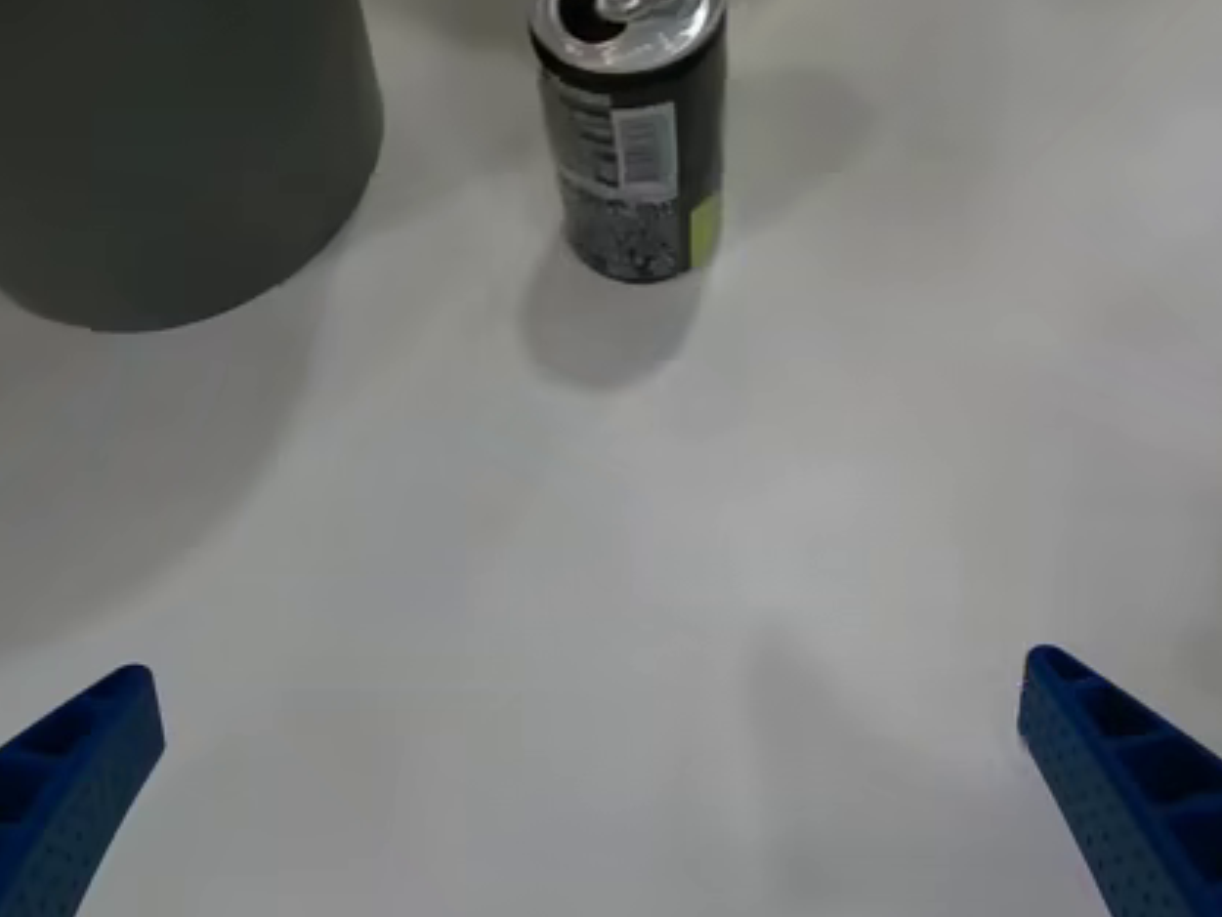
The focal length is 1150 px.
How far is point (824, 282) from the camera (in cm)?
37.1
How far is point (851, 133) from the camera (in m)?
0.398
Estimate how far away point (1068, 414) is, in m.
0.344
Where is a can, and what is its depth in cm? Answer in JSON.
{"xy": [634, 51], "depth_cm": 29.1}
